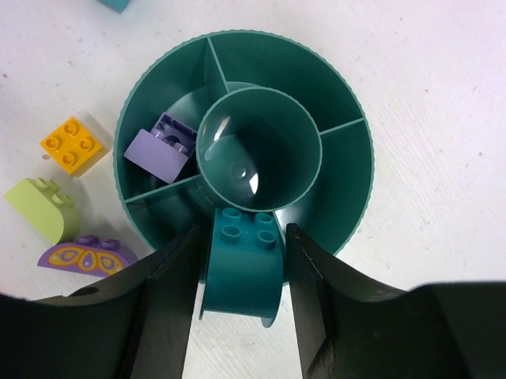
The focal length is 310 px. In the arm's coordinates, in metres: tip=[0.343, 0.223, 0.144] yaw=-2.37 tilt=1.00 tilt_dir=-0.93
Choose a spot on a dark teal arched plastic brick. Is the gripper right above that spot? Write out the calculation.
Dark teal arched plastic brick: at (241, 268)
Where the gripper would land: (243, 232)
Offset right in the image ~ -0.005 m
Offset up in the image ~ -0.015 m
Image right, in the arm's axes = (cos(yaw), sin(yaw)) = (cos(-2.37), sin(-2.37)) = (-0.717, -0.697)
Image up, in the arm's axes = (-sin(yaw), cos(yaw)) = (0.697, -0.717)
Move = offset right * image right + offset up * image up = -0.005 * (-0.717, -0.697) + (-0.015) * (0.697, -0.717) = (-0.007, 0.014) m
Goal = tip + move = (0.343, 0.223) + (-0.007, 0.014) = (0.336, 0.237) m
Length of the move = sqrt((-0.007)**2 + 0.014**2) = 0.016 m
Lined up (within 0.02 m)? 0.016 < 0.02, so yes
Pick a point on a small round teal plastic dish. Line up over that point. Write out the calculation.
Small round teal plastic dish: at (272, 59)
Where the gripper would land: (243, 232)
Offset right in the image ~ 0.025 m
Offset up in the image ~ 0.109 m
Image right, in the arm's axes = (cos(yaw), sin(yaw)) = (cos(-2.37), sin(-2.37)) = (-0.717, -0.697)
Image up, in the arm's axes = (-sin(yaw), cos(yaw)) = (0.697, -0.717)
Move = offset right * image right + offset up * image up = 0.025 * (-0.717, -0.697) + 0.109 * (0.697, -0.717) = (0.058, -0.096) m
Goal = tip + move = (0.343, 0.223) + (0.058, -0.096) = (0.401, 0.127) m
Length of the move = sqrt(0.058**2 + (-0.096)**2) = 0.112 m
Lined up before the move (within 0.02 m)? 0.112 >= 0.02, so no
